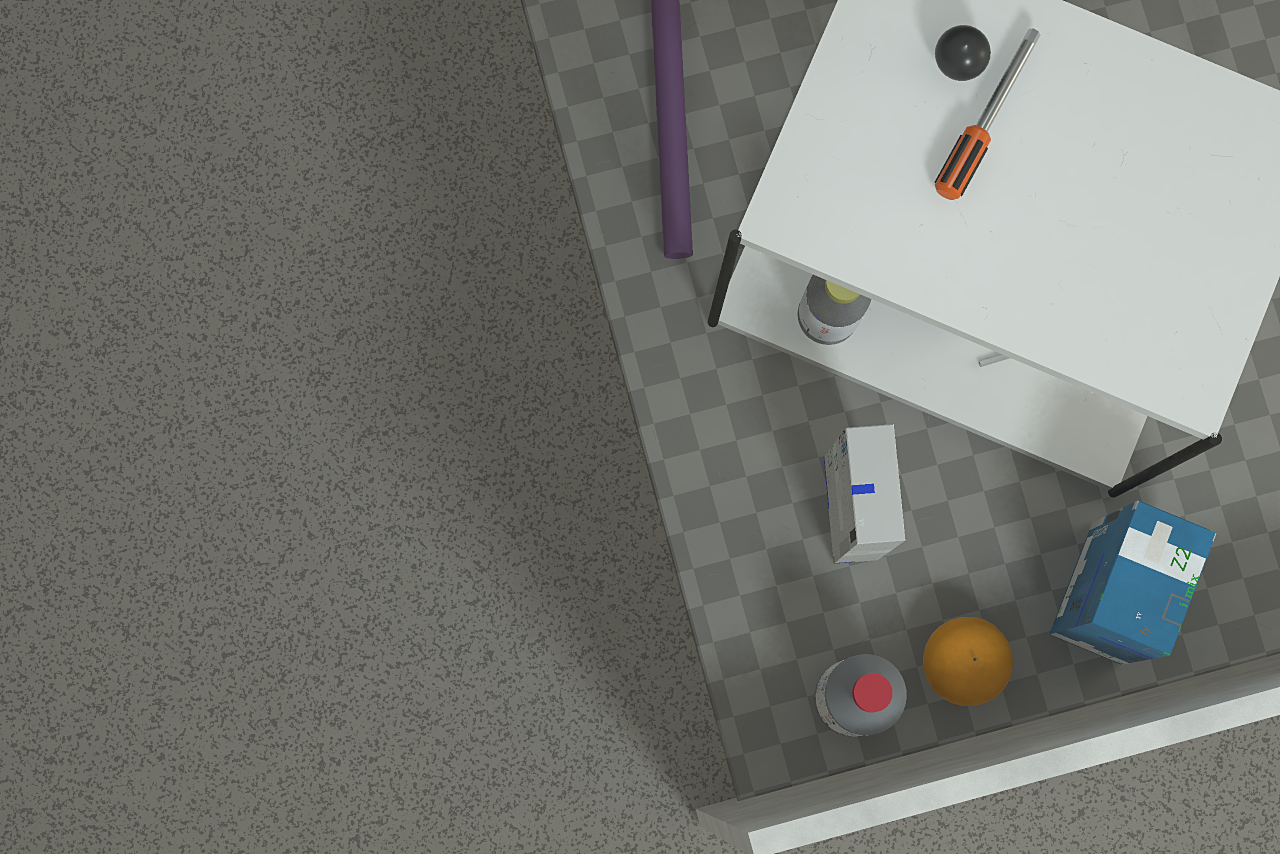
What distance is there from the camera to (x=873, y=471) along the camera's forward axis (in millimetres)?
1740

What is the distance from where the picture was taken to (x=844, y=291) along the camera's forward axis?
5.855ft

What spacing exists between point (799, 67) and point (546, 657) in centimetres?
89.5

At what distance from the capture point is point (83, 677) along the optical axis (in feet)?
8.49

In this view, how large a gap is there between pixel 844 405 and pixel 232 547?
0.96 metres

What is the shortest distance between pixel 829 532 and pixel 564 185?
35.43 inches

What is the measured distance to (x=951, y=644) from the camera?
6.009 feet

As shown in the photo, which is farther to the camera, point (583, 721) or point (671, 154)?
point (583, 721)

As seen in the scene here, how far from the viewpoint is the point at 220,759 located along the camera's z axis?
2.58m

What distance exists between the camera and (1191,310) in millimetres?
1613

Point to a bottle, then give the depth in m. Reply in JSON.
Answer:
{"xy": [830, 311], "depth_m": 1.811}

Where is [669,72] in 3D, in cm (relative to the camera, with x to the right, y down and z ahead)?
(2.5, -30.5, 193.6)

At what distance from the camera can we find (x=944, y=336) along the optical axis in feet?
6.29

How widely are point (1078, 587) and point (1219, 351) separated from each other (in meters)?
0.31

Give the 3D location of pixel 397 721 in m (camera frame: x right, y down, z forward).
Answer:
(-0.279, 0.338, 2.586)

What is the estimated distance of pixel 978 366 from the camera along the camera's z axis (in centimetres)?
191.2

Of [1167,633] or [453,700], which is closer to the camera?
[1167,633]

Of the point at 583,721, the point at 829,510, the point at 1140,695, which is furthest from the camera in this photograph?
the point at 583,721

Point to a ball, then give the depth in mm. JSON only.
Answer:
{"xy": [962, 53], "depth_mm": 1598}
